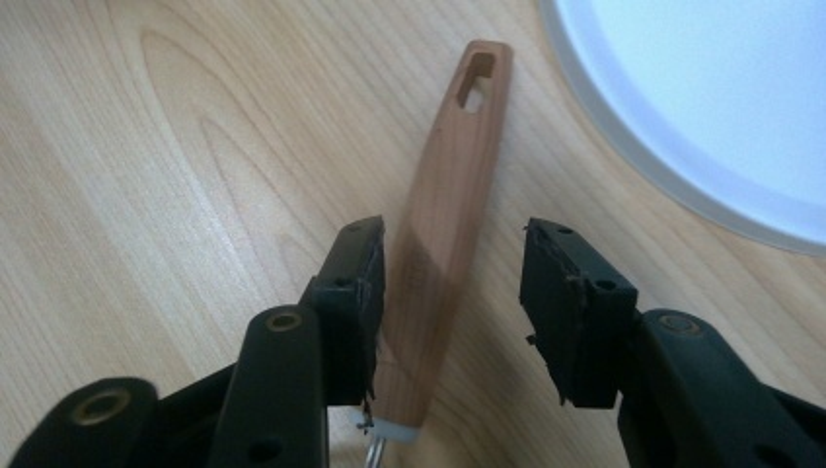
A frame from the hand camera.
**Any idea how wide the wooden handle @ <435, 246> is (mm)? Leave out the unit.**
23

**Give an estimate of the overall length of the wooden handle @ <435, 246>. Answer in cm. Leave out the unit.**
11.7

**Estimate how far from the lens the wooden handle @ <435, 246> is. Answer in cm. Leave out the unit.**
11.8

